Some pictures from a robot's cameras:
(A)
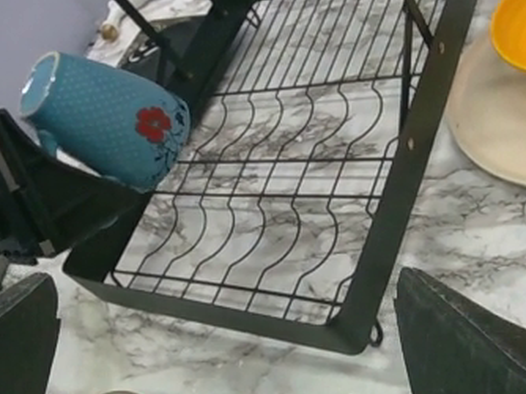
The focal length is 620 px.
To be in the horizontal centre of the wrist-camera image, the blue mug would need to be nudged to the right.
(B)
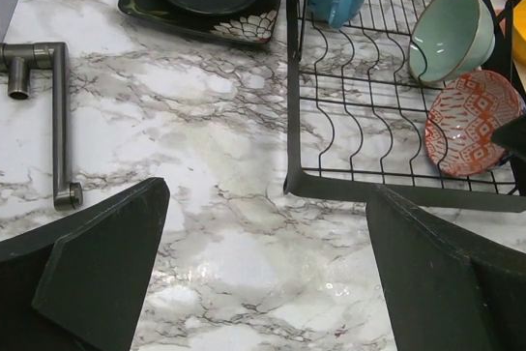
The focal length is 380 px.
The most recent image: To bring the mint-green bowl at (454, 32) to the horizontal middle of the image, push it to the left.
